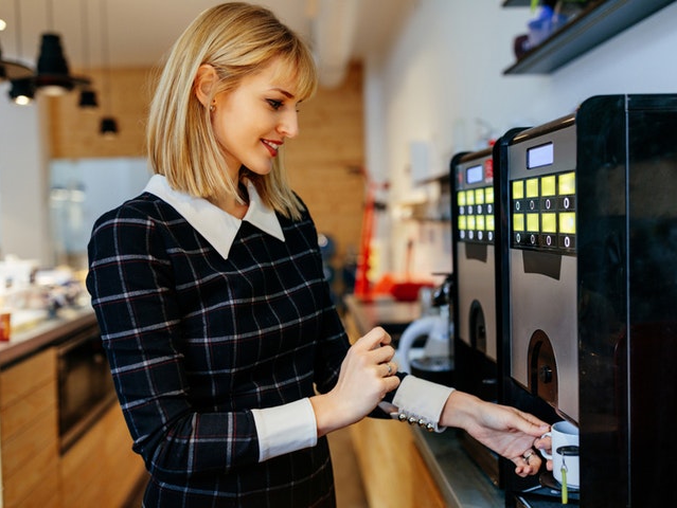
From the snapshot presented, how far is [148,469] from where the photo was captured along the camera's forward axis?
1012 mm

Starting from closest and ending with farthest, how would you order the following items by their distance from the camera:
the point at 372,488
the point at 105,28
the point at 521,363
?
1. the point at 521,363
2. the point at 372,488
3. the point at 105,28

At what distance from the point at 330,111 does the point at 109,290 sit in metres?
6.80

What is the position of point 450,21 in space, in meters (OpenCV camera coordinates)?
(0.62, -1.29, 3.71)

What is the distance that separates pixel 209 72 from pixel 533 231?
0.57 m

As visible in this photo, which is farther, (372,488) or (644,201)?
(372,488)

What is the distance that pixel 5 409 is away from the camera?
222cm

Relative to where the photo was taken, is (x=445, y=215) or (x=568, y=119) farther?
(x=445, y=215)

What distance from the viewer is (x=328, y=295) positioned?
1350mm

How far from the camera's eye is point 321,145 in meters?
7.57

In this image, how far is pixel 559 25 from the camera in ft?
5.58

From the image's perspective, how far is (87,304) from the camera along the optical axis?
3.55 metres

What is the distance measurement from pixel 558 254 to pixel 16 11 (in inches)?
210

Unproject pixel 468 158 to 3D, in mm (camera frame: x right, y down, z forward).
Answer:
(242, -178, 1243)

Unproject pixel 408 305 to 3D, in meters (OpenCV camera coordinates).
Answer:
(0.38, 0.28, 3.62)

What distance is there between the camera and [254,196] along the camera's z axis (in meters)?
1.28

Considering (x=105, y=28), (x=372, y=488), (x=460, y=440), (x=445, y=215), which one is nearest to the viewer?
(x=460, y=440)

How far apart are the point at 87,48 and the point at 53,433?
490cm

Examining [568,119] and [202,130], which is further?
[202,130]

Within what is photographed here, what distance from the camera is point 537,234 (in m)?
0.92

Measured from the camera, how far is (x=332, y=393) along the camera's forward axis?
38.9 inches

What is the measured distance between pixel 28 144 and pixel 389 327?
5756 mm

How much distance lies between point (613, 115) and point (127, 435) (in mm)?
3250
